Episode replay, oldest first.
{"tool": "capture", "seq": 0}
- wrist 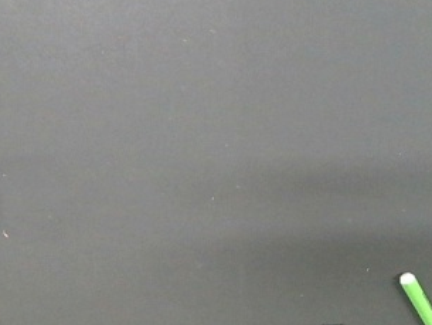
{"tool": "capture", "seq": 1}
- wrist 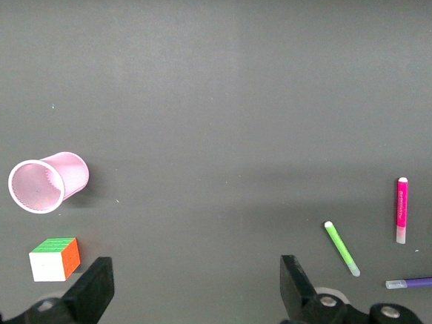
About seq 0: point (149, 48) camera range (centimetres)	52
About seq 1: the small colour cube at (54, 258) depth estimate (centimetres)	52
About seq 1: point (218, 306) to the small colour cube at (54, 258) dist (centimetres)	34
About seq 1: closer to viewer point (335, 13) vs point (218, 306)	point (335, 13)
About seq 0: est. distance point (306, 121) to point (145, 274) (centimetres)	23
